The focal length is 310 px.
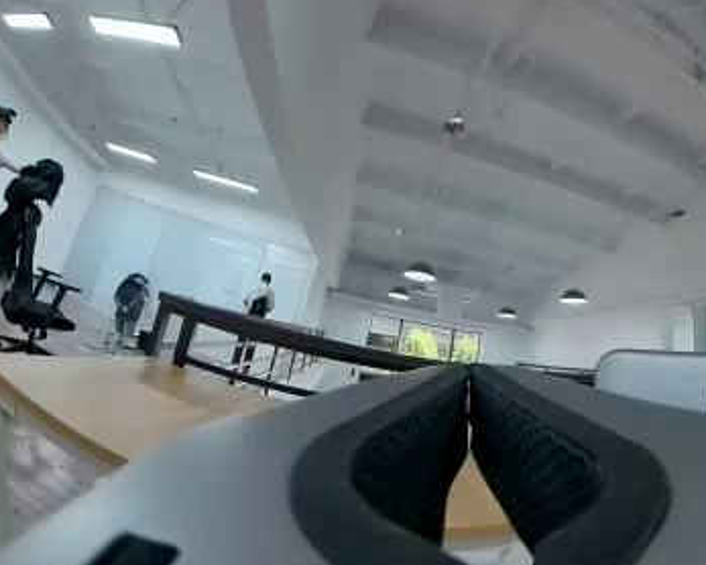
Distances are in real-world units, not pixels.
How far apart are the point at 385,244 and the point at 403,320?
1688mm

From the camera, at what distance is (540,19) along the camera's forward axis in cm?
162.0

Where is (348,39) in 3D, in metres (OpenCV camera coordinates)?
(-0.175, -1.949, 2.112)

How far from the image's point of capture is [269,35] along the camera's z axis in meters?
1.211

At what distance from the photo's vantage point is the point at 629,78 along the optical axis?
5.512 feet

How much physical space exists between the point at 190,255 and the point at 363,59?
4840 mm

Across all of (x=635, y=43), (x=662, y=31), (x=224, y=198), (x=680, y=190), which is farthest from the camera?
(x=224, y=198)

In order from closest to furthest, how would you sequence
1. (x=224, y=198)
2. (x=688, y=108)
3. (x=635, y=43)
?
(x=635, y=43), (x=688, y=108), (x=224, y=198)

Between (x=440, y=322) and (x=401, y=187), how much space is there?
3216mm

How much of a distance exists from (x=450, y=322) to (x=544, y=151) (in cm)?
439.5

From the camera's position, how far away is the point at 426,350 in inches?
263.51

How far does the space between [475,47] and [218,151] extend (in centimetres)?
496.8

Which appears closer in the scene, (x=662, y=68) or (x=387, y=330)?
(x=662, y=68)

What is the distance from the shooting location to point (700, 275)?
3049 millimetres

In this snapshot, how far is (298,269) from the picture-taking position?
642.4 centimetres

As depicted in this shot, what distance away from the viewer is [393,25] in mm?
2316

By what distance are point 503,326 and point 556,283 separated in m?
1.620

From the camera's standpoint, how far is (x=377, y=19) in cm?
229.4

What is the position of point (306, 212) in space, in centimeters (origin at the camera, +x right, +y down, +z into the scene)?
(-52.1, -73.7, 339.1)

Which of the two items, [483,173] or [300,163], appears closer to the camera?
[300,163]

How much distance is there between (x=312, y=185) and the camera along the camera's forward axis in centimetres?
314.3

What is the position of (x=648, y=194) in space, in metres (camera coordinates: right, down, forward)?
(4.523, -1.233, 3.175)

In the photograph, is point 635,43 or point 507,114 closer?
point 635,43
